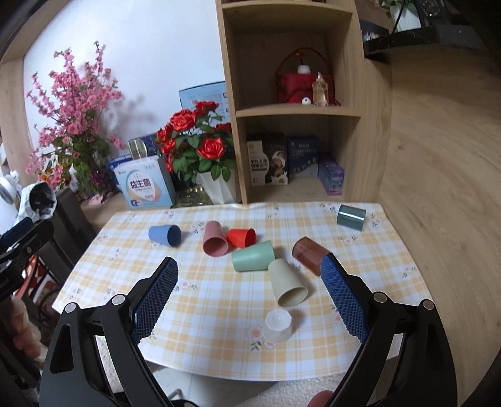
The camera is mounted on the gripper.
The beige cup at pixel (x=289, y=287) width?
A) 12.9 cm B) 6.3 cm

B

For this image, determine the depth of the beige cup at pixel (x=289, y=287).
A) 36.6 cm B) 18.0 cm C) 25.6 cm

A

